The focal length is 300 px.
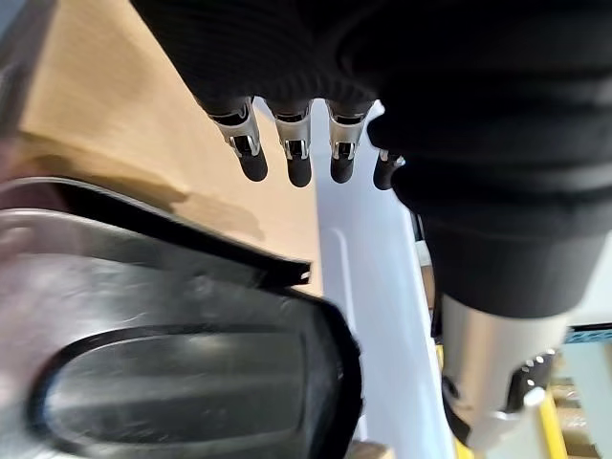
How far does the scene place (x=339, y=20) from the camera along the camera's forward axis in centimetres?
5.4

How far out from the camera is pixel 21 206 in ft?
0.376

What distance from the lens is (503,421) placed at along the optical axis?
0.260 ft

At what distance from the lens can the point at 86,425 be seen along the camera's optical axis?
4.62 inches

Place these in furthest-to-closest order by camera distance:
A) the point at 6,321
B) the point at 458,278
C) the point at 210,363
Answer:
the point at 210,363, the point at 6,321, the point at 458,278

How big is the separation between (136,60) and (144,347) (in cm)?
15.9

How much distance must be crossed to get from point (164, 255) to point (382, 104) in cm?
13.3

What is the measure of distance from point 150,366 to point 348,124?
0.145 m

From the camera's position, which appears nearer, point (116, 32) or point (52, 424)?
point (52, 424)

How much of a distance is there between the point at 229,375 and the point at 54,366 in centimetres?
7.5

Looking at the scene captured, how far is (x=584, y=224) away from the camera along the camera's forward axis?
2.01 inches

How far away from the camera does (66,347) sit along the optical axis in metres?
0.118

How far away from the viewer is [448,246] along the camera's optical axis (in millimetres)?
65

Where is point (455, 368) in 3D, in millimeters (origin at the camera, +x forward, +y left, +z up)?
(80, -38, -32)

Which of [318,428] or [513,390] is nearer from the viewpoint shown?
[513,390]

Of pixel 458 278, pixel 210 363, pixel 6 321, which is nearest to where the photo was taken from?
pixel 458 278

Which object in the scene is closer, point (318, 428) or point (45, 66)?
point (45, 66)

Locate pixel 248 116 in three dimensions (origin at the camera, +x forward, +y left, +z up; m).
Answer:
(0.127, 0.027, 0.055)

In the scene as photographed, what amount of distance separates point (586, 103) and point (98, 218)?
164 mm

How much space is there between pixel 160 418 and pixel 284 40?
15.4cm

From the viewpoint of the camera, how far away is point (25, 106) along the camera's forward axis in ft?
0.402

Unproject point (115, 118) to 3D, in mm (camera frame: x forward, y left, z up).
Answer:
(157, 103, 67)

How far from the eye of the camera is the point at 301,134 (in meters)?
0.152
